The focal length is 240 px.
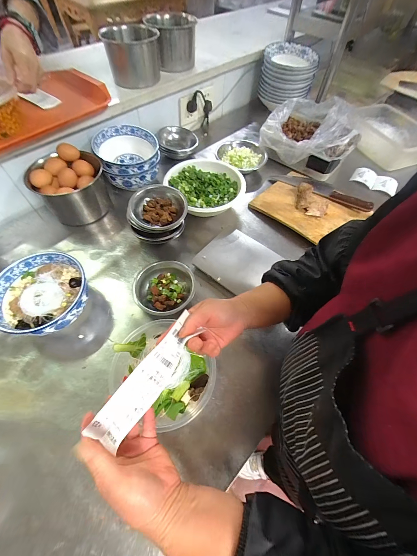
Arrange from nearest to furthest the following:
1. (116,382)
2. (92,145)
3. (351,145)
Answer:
(116,382)
(92,145)
(351,145)

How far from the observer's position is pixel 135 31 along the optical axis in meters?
0.652

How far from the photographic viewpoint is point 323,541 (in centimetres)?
21.7

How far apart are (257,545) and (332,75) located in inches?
53.45

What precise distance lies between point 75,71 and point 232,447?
102.3 cm

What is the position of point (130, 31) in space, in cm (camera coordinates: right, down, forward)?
(-21.7, -68.4, 65.2)

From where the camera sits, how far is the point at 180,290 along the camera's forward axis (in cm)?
52.2

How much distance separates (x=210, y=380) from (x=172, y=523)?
182 millimetres

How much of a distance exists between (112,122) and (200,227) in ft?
1.264

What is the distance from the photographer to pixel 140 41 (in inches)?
25.81

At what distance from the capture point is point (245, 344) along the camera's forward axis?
1.610 ft

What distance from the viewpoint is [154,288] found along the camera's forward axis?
1.719ft

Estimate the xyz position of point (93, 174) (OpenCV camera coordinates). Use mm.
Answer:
(-313, -281, 639)

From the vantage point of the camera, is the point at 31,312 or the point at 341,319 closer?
the point at 341,319

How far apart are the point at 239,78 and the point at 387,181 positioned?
713mm

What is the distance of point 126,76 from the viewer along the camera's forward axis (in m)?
0.683

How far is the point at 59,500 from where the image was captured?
1.163 feet

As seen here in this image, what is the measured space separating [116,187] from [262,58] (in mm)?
835

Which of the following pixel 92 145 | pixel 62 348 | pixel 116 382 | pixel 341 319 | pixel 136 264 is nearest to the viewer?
pixel 341 319

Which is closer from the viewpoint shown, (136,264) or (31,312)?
(31,312)

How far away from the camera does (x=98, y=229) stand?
683mm

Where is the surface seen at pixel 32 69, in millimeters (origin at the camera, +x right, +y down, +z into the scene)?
(-377, -448, 504)

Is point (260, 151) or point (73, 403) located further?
point (260, 151)
